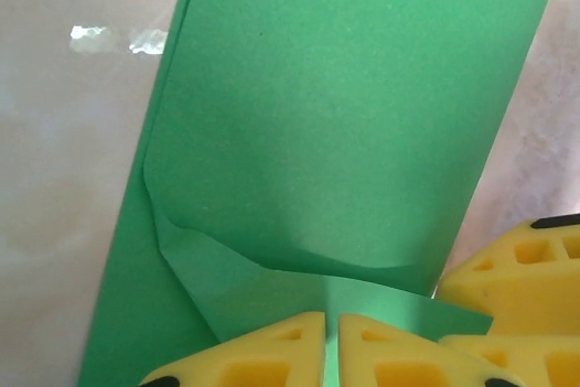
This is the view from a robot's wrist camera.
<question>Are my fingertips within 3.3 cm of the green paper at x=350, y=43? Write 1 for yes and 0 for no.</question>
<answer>0</answer>
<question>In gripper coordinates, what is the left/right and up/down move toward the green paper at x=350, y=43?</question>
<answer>right: 0.3 cm, then up: 5.7 cm</answer>
